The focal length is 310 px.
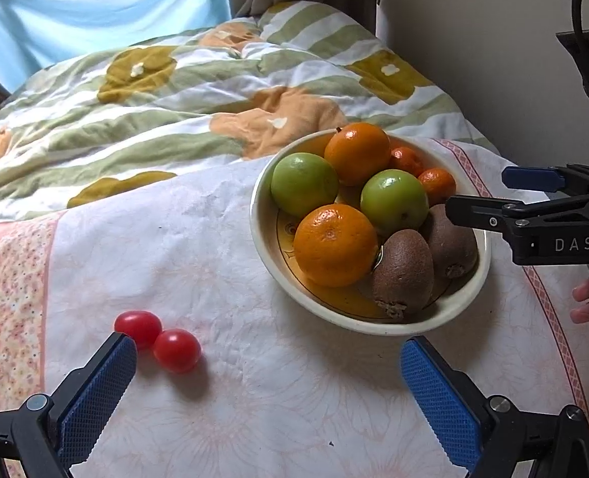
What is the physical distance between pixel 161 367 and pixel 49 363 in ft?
0.362

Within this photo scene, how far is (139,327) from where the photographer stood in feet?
0.633

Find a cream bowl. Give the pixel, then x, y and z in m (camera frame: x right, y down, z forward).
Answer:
(267, 242), at (-0.020, 0.002, 0.225)

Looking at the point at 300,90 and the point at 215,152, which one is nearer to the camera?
the point at 215,152

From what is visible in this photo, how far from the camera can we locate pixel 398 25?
3.218ft

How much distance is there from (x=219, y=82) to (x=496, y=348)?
0.729m

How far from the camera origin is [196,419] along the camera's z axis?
0.588 ft

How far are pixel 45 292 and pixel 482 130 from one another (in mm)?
1085

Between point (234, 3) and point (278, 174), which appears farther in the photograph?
point (234, 3)

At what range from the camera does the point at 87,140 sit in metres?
0.596

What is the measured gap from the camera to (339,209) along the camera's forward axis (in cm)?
21.2

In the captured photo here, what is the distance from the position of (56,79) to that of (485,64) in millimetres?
1392

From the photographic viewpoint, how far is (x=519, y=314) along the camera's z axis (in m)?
0.223

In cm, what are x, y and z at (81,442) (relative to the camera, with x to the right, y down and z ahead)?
(-5.9, 5.8, 5.9)

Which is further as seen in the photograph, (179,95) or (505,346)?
(179,95)

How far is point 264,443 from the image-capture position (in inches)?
6.82

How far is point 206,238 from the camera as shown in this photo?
0.258m

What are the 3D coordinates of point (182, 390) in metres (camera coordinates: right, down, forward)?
(-0.077, 0.106, 0.190)
